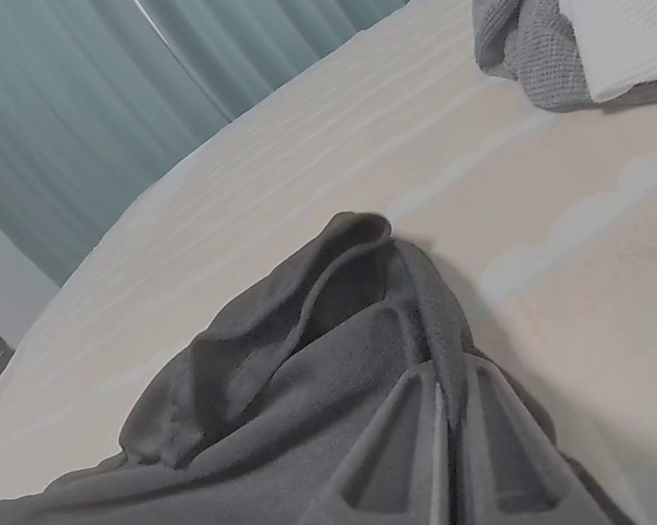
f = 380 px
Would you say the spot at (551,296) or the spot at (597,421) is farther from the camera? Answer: The spot at (551,296)
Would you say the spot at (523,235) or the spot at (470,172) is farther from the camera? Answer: The spot at (470,172)
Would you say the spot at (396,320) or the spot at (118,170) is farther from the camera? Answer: The spot at (118,170)
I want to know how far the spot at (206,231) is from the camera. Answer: ~388 mm
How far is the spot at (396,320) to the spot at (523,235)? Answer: ~53 mm
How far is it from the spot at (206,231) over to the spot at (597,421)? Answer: ~367 mm
